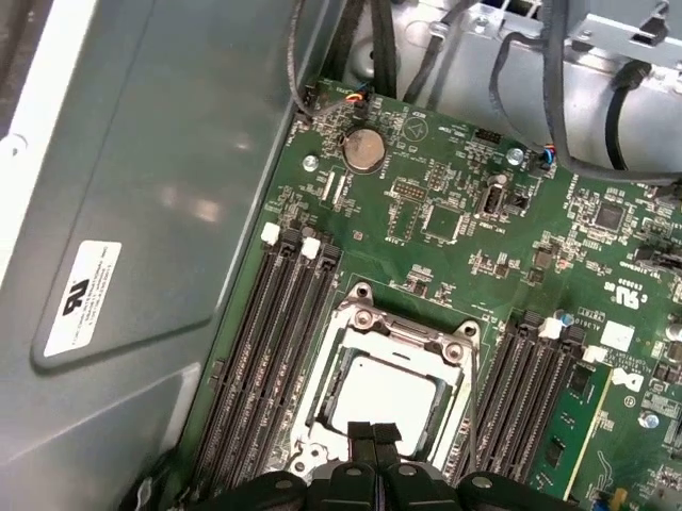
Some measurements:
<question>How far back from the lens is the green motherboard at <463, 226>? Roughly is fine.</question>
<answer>Around 21 centimetres</answer>
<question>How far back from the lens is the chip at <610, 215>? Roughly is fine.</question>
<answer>Around 20 centimetres</answer>
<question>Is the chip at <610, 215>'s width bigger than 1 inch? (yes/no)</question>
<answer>No</answer>
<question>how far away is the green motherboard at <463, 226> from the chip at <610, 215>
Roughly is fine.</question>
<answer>Around 7 centimetres</answer>
